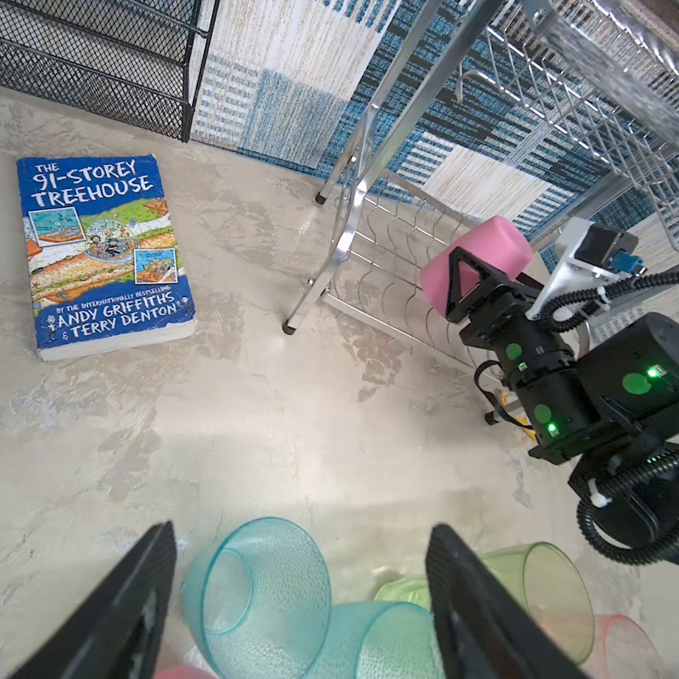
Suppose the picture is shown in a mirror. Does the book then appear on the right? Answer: yes
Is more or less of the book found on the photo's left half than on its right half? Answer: more
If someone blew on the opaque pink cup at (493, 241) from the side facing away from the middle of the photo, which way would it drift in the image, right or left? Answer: left
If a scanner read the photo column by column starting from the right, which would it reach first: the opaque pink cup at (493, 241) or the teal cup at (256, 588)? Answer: the opaque pink cup
